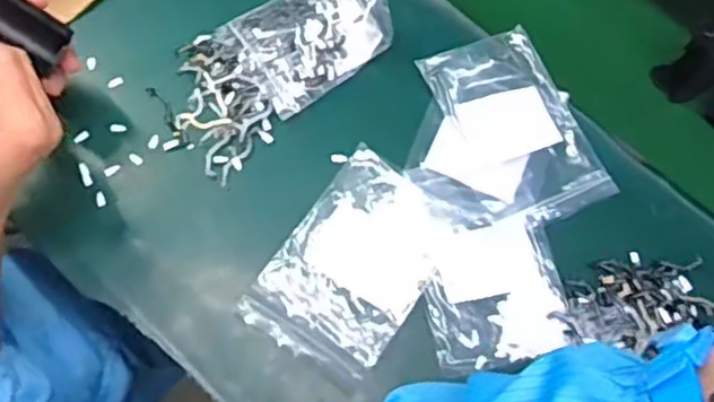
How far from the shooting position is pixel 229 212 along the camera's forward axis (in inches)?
21.20

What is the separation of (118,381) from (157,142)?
27.8 centimetres

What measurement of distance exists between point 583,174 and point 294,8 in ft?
0.831

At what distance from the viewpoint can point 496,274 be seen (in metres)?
0.529

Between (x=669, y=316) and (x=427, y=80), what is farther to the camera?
(x=427, y=80)

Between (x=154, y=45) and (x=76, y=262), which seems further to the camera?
(x=154, y=45)

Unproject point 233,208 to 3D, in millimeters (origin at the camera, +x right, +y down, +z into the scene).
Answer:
(-89, 5, 540)

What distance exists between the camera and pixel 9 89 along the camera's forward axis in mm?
440

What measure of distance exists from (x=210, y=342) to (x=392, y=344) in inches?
4.81

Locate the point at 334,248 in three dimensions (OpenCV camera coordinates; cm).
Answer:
(-1.6, 3.4, 53.0)

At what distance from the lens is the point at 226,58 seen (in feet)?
1.878

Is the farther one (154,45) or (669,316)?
(154,45)

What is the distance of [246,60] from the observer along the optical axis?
562 mm

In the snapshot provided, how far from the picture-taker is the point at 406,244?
53.4 cm

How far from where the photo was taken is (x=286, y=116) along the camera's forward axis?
55.8 cm

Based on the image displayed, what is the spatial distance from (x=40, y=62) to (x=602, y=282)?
0.418 metres

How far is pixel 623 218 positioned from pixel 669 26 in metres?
0.178

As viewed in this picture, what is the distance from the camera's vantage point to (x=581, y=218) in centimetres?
54.2

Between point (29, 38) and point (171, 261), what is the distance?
0.175 m

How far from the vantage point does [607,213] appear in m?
0.546

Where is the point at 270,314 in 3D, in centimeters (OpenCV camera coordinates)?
(-5.8, 7.7, 50.7)
